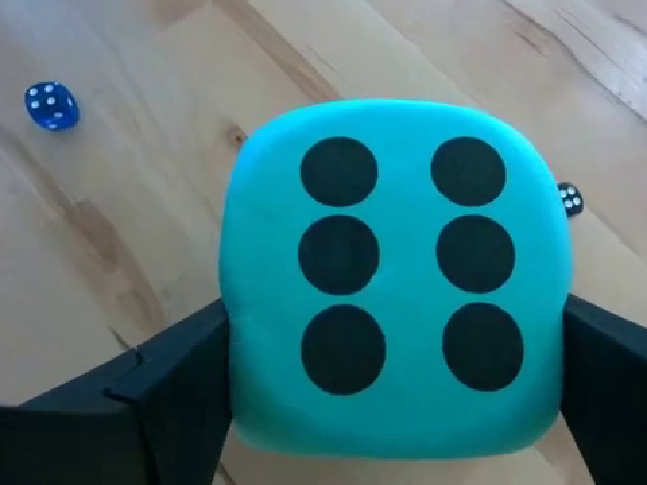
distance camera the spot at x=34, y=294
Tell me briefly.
About 173 mm from the camera.

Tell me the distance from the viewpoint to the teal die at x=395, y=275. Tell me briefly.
90 mm from the camera.

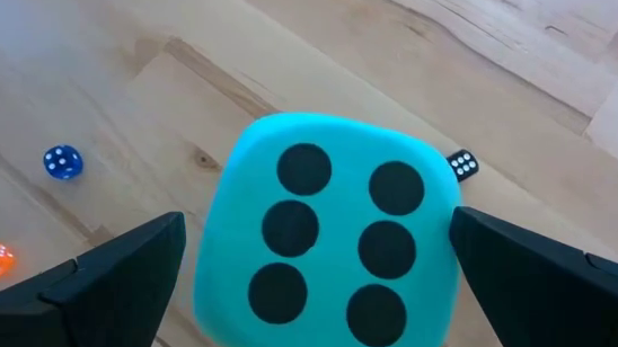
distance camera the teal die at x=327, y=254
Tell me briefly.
About 107 mm from the camera.

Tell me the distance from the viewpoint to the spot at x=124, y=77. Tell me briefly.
212 mm from the camera.

